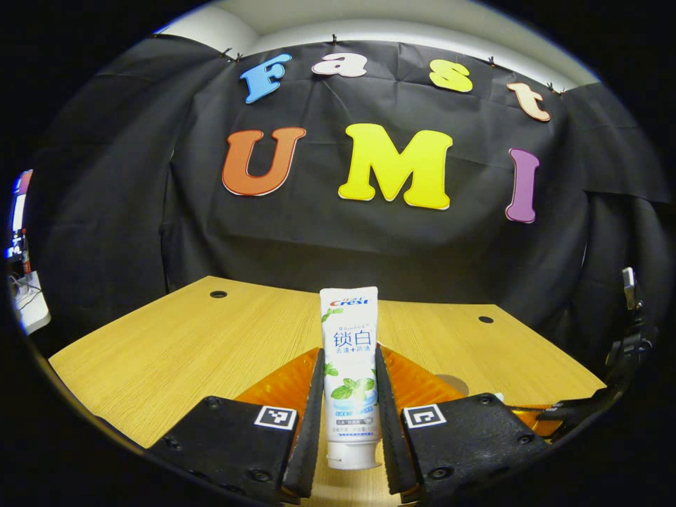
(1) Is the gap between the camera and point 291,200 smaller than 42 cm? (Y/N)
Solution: N
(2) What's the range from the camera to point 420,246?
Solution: approximately 63.7 cm
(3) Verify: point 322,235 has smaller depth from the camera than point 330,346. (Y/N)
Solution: N
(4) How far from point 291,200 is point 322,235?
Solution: approximately 15.8 cm
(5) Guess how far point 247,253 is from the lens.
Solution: approximately 70.6 cm
